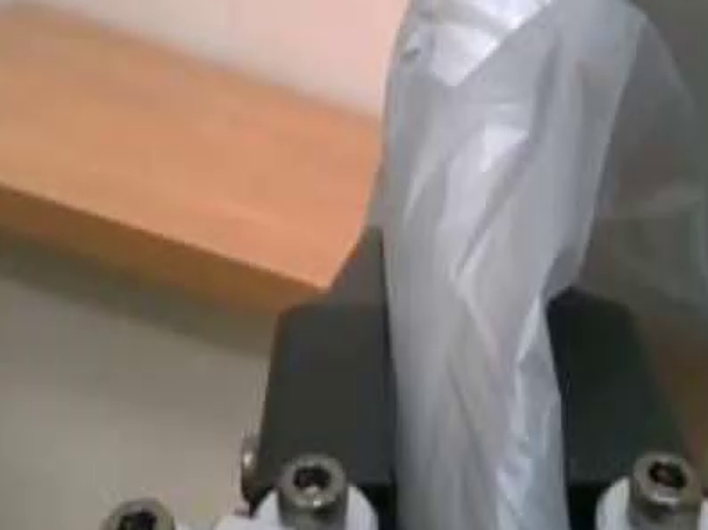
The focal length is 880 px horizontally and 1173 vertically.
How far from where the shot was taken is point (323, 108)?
23.12 inches

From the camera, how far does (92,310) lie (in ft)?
1.044

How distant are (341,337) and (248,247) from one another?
18.7cm

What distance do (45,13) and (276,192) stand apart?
0.295 m

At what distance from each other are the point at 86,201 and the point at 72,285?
0.032 m

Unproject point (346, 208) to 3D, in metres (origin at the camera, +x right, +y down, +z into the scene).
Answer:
(-0.003, -0.019, 0.392)

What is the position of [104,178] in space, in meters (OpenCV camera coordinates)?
(-0.092, -0.024, 0.324)

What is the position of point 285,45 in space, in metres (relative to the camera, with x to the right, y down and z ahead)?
(-0.048, -0.117, 0.625)

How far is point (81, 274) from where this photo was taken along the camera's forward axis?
31.5cm

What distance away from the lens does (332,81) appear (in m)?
0.631

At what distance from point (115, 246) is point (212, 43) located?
1.141ft

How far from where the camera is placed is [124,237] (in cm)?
29.2

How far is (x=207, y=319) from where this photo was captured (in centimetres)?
32.1

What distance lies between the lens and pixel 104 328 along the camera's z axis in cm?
32.0

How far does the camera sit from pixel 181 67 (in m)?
0.570

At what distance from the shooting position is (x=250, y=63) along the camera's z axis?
0.626 metres

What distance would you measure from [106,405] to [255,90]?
28.0 cm
